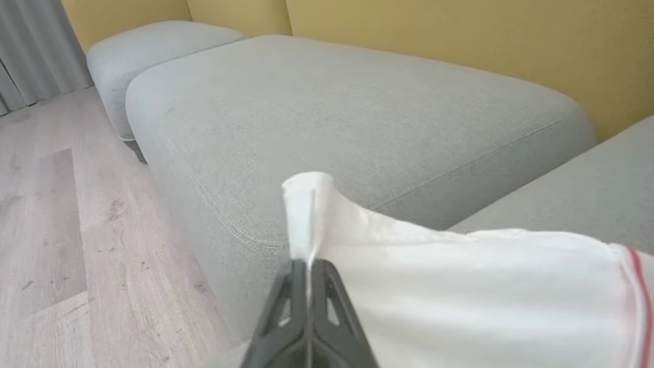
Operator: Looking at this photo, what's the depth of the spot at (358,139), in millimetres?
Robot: Somewhere near 547 mm.
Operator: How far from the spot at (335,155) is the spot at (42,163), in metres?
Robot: 1.775 m
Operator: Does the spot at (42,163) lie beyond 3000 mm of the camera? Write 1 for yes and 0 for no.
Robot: 0
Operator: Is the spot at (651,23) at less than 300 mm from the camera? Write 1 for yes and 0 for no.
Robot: 0
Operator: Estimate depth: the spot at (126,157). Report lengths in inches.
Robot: Estimated at 64.7 in.
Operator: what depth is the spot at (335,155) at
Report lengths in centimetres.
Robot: Roughly 52.4 cm from the viewpoint.
